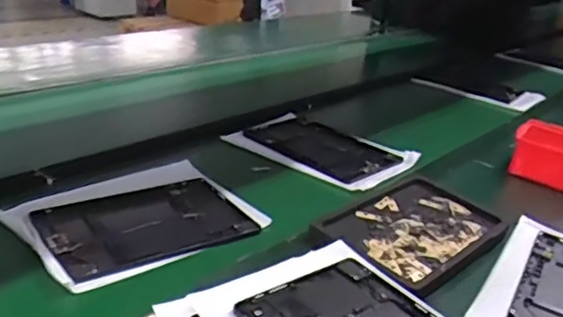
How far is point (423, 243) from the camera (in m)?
0.730
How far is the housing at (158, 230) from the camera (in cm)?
72.3
